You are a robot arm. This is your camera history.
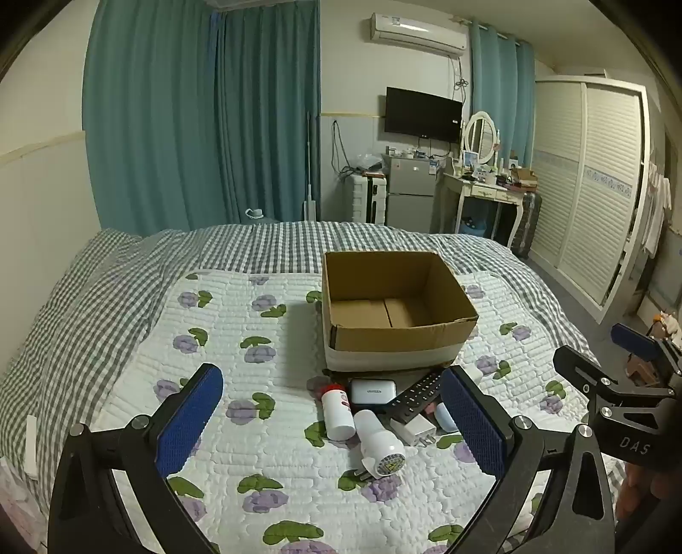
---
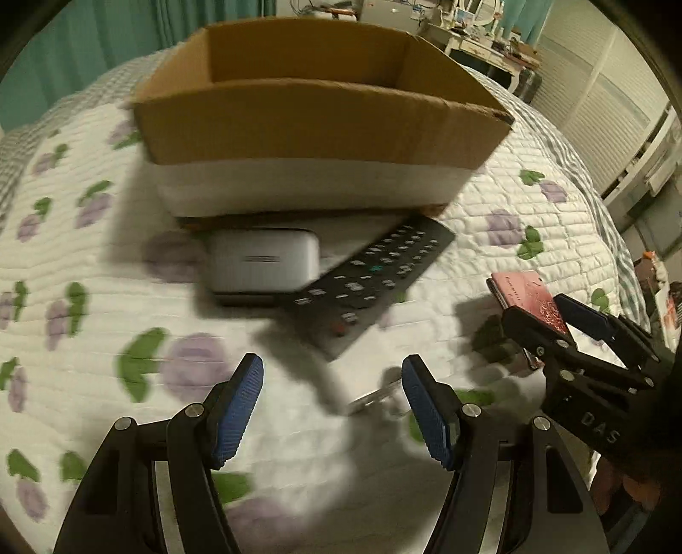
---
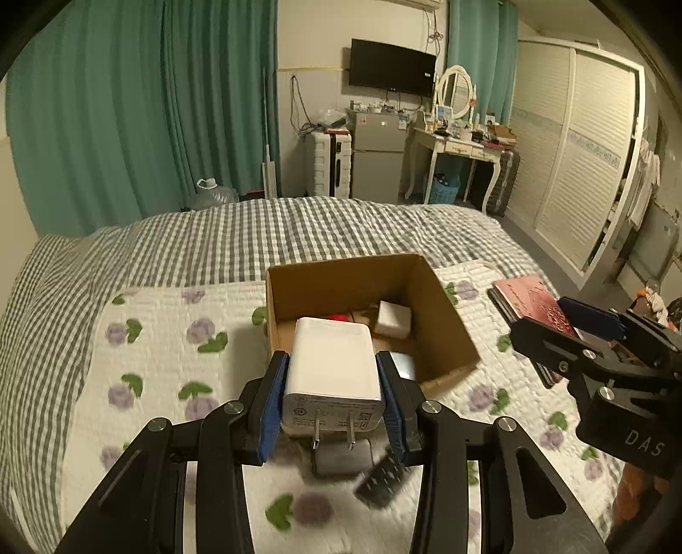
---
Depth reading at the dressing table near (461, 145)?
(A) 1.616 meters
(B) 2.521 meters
(A) 1.616 meters
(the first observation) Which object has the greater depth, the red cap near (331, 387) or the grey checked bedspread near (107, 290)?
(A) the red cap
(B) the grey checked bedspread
(B) the grey checked bedspread
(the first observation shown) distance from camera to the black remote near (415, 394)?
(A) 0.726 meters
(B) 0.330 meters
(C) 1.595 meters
(B) 0.330 meters
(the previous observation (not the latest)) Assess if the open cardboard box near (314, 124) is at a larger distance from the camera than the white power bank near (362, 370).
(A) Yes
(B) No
(B) No
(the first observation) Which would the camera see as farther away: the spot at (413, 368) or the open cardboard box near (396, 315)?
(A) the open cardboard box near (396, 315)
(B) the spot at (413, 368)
(A) the open cardboard box near (396, 315)
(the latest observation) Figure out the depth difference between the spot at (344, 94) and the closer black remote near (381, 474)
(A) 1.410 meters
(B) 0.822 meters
(A) 1.410 meters
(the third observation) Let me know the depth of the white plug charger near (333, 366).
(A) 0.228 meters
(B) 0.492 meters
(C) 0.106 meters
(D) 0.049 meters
(C) 0.106 meters
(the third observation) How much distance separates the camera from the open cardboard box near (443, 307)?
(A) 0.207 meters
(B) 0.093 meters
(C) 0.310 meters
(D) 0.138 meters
(C) 0.310 meters
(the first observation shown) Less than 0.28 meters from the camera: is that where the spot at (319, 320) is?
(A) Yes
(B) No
(B) No
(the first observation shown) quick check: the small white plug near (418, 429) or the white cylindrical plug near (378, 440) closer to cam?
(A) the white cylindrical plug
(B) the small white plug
(A) the white cylindrical plug
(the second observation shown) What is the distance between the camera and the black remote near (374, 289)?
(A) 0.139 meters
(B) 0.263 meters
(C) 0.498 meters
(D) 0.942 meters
(A) 0.139 meters
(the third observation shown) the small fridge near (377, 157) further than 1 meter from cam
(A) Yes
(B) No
(A) Yes
